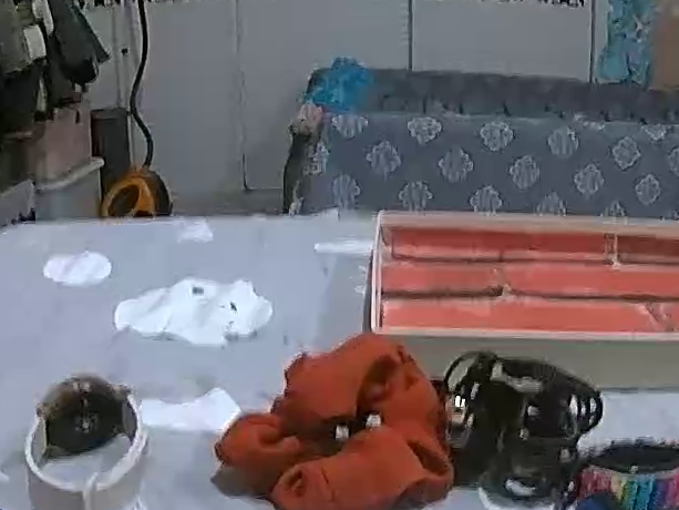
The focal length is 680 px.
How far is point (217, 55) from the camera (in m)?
3.487
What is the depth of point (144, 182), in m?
3.234
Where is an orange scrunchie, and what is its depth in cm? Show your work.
Position in the image: (286, 451)
Edge pixels: (226, 464), (442, 405)
Size in pixels = sqrt((442 - 226)**2 + (464 - 405)**2) = 224 px
Real size ~ 9.3 cm
Distance from the camera = focal length * real size / size in pixels = 680 * 9.3 / 224 = 28.2 cm
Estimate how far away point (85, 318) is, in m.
0.456
